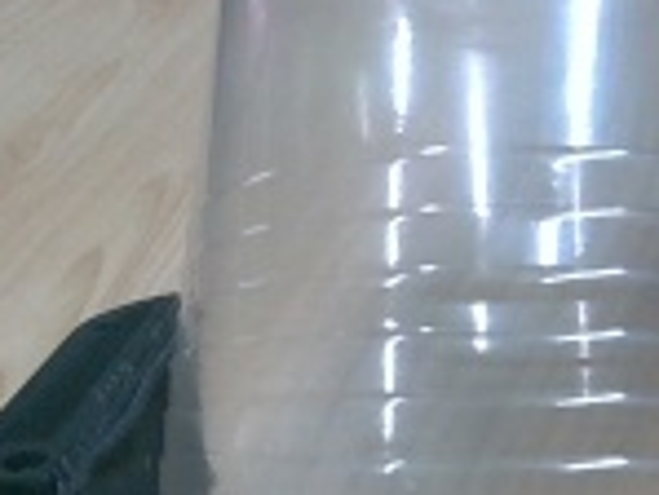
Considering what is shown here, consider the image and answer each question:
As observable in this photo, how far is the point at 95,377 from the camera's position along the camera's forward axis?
3.34 inches

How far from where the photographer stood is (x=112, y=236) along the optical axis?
0.305 metres

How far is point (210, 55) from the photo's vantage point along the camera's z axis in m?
0.378

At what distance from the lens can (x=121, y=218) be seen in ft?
1.019

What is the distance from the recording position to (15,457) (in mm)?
72

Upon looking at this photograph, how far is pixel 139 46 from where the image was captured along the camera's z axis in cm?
39.1

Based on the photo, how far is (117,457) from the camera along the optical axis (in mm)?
77

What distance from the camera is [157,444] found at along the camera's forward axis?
86 mm
